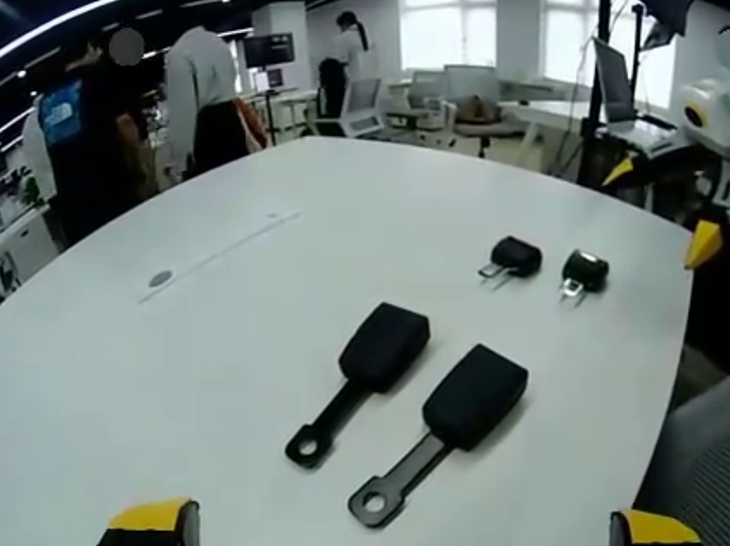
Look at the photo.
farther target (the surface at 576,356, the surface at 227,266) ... surface at 227,266
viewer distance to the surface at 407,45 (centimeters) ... 456.7
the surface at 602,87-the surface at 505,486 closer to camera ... surface at 505,486
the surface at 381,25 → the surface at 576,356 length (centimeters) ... 565.2
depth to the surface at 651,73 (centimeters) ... 271.0
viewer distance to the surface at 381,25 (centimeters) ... 449.8
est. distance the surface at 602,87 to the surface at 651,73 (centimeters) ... 378.4
